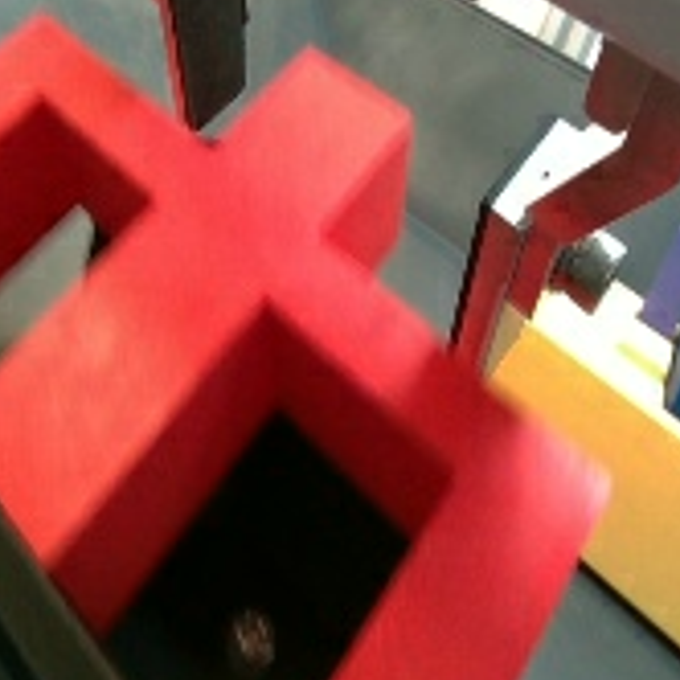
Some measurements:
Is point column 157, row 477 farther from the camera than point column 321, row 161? no
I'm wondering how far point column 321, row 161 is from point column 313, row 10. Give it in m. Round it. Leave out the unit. 0.52
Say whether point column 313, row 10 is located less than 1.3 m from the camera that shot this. yes
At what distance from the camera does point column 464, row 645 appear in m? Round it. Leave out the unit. 0.09
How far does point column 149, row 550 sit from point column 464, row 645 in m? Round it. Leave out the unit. 0.07
